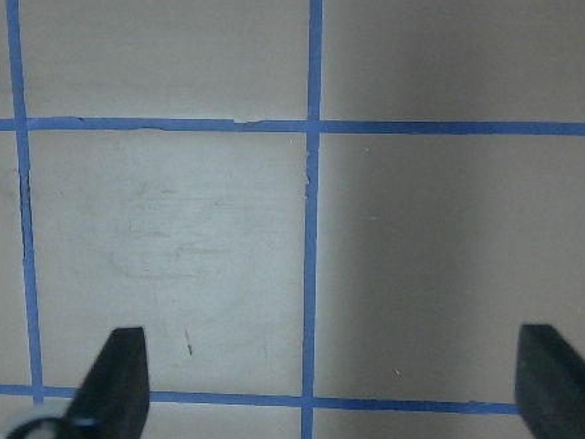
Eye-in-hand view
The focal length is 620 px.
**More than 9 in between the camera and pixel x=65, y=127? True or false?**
true

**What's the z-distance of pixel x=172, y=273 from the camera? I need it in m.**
0.525 m

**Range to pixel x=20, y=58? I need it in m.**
0.487 m

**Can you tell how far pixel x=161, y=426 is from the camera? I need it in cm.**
56.0 cm

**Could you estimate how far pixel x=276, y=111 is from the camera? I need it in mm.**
487 mm

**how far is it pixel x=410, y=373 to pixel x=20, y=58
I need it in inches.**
16.3 in

